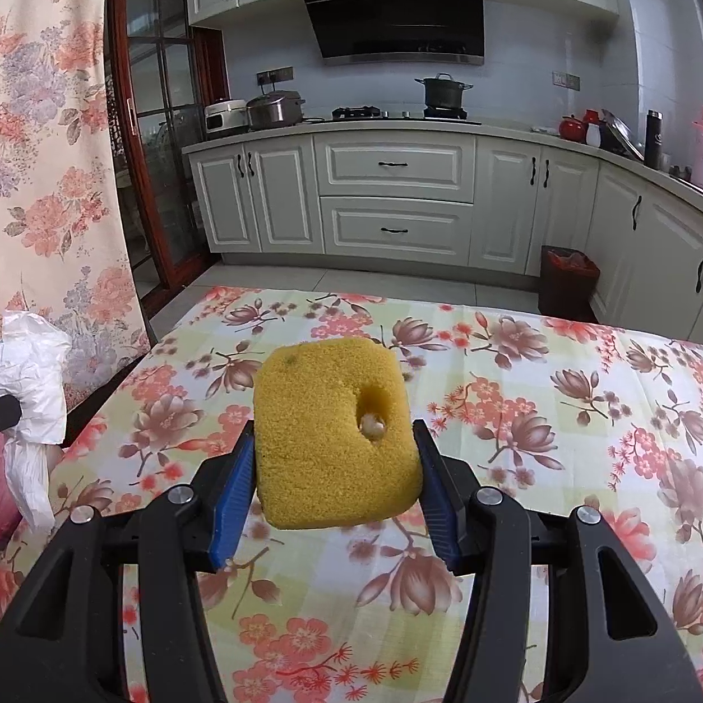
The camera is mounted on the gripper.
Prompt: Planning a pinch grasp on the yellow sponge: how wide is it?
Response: 5 centimeters

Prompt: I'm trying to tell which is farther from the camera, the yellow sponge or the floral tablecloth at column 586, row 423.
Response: the floral tablecloth

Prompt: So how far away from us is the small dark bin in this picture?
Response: 119 centimeters

